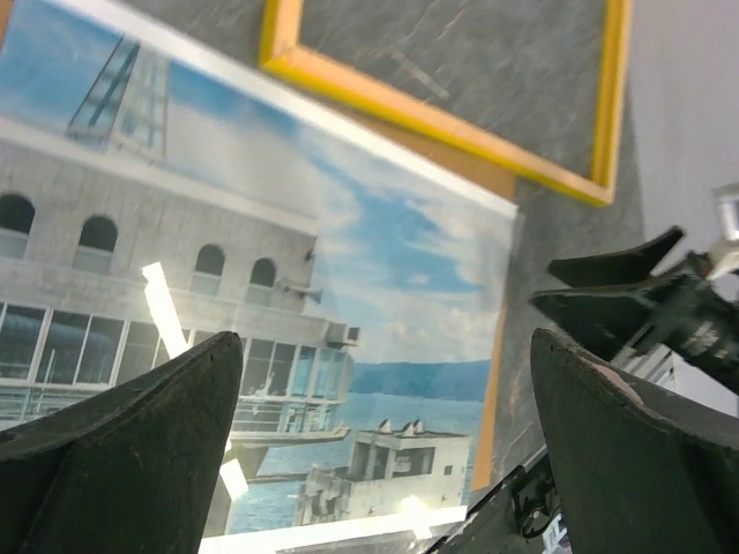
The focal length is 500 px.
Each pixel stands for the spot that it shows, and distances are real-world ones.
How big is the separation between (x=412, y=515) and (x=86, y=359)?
0.282 m

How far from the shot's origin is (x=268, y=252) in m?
0.320

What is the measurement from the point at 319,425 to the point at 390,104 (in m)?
0.234

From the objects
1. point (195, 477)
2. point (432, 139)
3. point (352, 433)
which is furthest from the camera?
point (432, 139)

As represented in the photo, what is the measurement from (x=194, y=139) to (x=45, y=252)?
0.097 metres

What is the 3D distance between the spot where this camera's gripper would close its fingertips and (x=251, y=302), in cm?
18.3

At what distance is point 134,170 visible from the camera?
26.9 centimetres

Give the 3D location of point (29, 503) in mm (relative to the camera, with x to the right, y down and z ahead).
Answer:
(-42, 28, 63)

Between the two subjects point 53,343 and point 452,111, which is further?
point 452,111

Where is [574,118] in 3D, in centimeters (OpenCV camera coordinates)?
(22.9, -17.7, 54.5)

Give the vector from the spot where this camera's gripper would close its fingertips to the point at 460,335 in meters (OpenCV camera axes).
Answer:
(0.076, 0.032, 0.287)

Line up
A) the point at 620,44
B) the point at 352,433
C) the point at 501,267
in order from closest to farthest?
the point at 352,433 < the point at 501,267 < the point at 620,44

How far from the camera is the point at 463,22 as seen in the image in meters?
0.427

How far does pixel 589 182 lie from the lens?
0.533 meters

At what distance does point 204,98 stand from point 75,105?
6.6cm

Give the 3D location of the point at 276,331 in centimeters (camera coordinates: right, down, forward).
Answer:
(-6.0, 3.6, 32.7)

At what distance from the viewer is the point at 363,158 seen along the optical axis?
362 millimetres

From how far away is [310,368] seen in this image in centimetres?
34.3

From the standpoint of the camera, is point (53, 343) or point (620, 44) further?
point (620, 44)

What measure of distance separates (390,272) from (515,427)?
0.235 meters

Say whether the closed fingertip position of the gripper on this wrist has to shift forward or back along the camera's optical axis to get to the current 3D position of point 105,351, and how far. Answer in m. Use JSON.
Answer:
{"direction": "forward", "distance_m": 0.117}

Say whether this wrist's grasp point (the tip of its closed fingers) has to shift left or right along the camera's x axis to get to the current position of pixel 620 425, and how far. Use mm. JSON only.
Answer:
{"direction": "right", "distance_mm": 41}

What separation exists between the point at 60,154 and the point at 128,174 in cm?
3.1

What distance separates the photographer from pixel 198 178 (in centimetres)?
29.0

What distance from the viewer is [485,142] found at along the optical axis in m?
0.423

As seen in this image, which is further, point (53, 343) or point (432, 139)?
point (432, 139)

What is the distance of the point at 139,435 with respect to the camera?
0.089 metres
